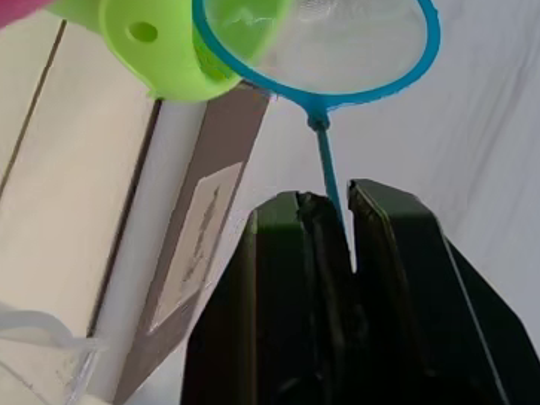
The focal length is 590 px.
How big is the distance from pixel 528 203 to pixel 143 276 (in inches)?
17.64

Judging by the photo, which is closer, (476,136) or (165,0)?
(165,0)

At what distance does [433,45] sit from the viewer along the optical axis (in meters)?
0.173

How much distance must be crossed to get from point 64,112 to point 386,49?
0.173m

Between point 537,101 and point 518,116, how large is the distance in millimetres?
28

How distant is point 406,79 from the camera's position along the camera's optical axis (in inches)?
6.53

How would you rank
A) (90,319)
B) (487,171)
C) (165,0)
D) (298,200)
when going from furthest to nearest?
(487,171) → (90,319) → (165,0) → (298,200)

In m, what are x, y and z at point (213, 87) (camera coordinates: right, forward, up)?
(-0.018, 0.183, 0.036)

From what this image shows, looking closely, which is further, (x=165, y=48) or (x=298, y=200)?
(x=165, y=48)

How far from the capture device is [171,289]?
488mm

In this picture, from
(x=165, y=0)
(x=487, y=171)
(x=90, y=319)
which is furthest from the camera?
(x=487, y=171)

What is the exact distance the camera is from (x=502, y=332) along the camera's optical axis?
62mm

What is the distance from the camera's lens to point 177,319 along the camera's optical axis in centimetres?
50.1

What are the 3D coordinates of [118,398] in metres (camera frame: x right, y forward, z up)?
(-0.135, 0.511, -0.173)

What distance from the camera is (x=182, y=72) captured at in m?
0.171

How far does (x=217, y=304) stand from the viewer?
0.224 feet

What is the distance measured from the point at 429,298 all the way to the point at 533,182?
2.192 ft

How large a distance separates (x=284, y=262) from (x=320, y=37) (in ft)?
0.372

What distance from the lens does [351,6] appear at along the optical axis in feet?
0.579

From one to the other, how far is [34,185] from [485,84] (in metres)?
0.546

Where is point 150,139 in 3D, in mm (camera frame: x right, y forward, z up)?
(-82, 405, 43)

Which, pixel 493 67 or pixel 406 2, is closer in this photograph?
pixel 406 2

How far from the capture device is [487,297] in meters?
0.067
